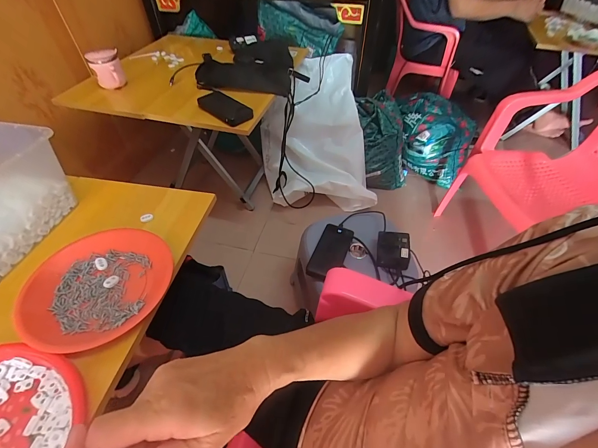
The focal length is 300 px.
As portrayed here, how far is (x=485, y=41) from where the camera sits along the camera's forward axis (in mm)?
1134

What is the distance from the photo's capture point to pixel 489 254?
0.286 metres

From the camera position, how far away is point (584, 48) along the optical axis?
0.966 m

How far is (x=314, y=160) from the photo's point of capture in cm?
114.1

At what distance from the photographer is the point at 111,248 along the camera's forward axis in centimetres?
47.5

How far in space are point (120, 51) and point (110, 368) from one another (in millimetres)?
1305

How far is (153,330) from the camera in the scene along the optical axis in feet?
1.864

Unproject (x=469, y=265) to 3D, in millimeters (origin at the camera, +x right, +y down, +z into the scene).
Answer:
(179, 44, 313)

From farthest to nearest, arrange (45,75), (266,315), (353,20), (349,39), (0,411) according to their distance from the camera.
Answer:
(349,39) > (353,20) > (45,75) > (266,315) > (0,411)

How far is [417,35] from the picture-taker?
1156 mm

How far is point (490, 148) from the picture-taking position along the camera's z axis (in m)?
0.913

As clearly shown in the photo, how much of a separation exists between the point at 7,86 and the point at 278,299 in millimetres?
929

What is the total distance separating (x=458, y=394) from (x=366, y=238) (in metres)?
0.541

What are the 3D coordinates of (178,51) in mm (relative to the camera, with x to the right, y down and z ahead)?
(-472, -677, 1163)

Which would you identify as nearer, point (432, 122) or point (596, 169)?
point (596, 169)

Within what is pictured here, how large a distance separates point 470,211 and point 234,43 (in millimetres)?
1073

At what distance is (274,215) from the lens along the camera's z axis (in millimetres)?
1194

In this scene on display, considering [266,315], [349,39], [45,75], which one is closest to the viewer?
[266,315]

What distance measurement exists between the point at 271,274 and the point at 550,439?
0.899 metres

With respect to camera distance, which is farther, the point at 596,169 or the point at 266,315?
the point at 596,169

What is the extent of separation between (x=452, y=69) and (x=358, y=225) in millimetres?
924

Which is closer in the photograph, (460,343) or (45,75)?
(460,343)

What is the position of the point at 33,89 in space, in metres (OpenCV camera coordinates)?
(-0.769, -0.390, 0.858)
